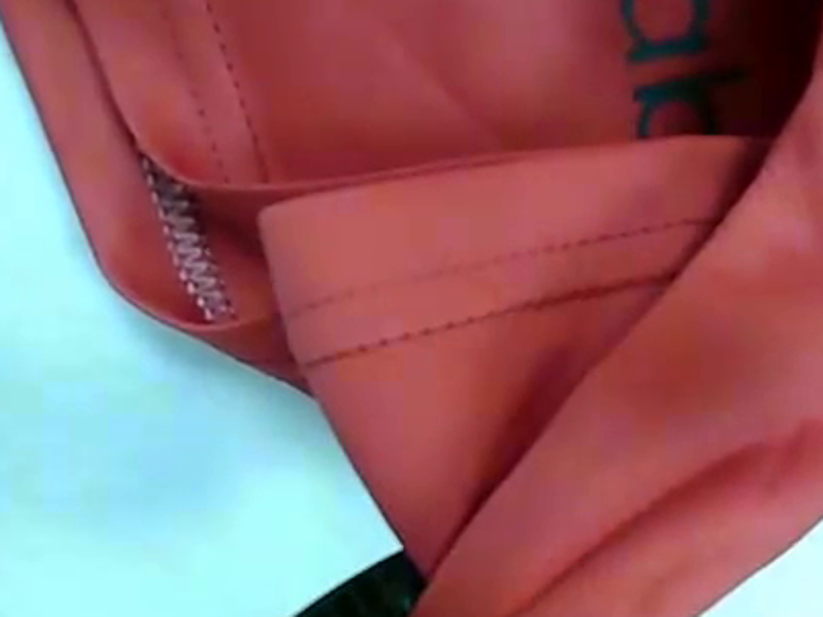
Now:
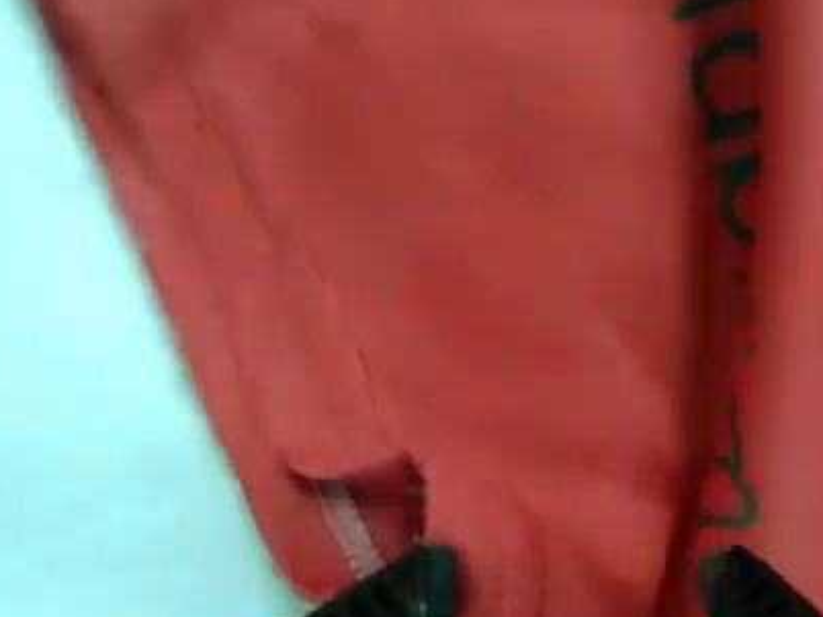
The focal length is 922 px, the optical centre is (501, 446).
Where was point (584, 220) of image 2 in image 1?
out of view
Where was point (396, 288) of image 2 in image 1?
out of view
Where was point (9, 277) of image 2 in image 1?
out of view
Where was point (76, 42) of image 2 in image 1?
out of view
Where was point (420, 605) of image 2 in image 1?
on the gripper
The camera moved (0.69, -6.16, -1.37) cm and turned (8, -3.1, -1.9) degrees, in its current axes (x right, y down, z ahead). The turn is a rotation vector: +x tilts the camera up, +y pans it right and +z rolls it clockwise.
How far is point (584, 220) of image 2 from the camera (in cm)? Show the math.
In image 1: out of view, so can't triangulate
Estimated depth ≈ 14.4 cm
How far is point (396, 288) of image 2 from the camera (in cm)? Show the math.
In image 1: out of view, so can't triangulate
Estimated depth ≈ 14.8 cm
